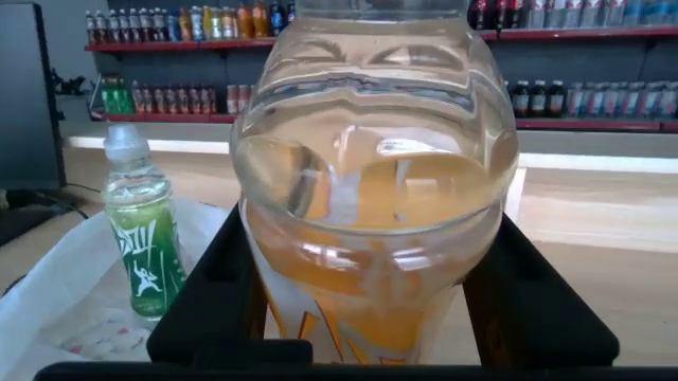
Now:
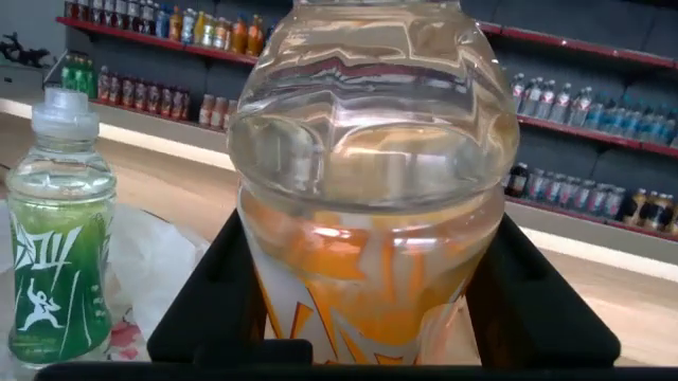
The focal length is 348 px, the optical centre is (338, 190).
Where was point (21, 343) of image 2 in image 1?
[139, 304]
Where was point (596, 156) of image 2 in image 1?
[644, 52]
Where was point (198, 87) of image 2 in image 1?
[220, 79]
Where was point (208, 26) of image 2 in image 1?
[215, 19]
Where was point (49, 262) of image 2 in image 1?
[142, 247]
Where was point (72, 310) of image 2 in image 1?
[165, 278]
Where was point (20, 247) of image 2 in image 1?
[121, 240]
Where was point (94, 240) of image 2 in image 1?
[167, 228]
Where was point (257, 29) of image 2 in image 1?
[261, 8]
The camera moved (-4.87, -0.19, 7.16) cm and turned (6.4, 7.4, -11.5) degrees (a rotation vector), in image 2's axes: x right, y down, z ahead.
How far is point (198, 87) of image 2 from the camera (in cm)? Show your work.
Same point in image 1: (220, 79)
Lens distortion: small
With the camera's turn undone = (220, 79) rotated by (-6.4, -7.4, 11.5) degrees = (194, 90)
Disparity in x = 194 − 198 = -4 px, too small to triangulate
Estimated depth ≈ 201.6 cm
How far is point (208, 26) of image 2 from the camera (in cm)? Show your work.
Same point in image 1: (215, 19)
Lens distortion: small
With the camera's turn undone = (215, 19) rotated by (-6.4, -7.4, 11.5) degrees = (204, 33)
Disparity in y = 33 − 26 = 7 px, too small to triangulate
Estimated depth ≈ 178.1 cm
